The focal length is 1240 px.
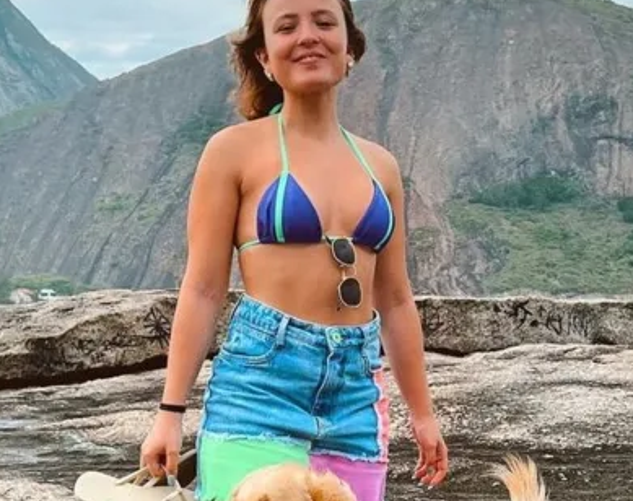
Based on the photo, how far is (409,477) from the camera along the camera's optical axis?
11.3 metres

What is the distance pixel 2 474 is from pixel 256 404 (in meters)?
7.67

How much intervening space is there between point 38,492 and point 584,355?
31.0 feet

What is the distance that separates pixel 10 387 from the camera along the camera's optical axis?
19.5m

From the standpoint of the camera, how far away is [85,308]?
816 inches

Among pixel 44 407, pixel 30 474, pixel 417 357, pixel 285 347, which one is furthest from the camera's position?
pixel 44 407

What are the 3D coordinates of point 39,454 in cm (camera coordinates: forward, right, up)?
(1288, -291, -215)

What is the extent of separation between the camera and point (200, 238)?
4.04 m

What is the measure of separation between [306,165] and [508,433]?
9224 mm

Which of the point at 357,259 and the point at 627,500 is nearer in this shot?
the point at 357,259

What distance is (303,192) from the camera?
155 inches

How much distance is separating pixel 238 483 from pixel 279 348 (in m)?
0.47

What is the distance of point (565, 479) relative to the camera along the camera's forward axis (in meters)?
10.7

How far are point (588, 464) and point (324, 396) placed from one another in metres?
8.01

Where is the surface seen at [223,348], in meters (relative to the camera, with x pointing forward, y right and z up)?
(4.04, -0.30, -0.32)

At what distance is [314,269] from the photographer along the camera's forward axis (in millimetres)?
3916

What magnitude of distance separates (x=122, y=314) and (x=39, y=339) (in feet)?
4.67

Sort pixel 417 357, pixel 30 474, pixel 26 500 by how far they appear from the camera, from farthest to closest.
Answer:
pixel 30 474 → pixel 26 500 → pixel 417 357

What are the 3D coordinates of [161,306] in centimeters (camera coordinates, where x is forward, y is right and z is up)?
(2112, -264, -97)

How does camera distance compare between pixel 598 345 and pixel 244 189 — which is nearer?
pixel 244 189

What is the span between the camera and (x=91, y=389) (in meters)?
17.8

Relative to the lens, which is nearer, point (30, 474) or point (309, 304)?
point (309, 304)

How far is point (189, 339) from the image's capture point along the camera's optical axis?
13.1 feet
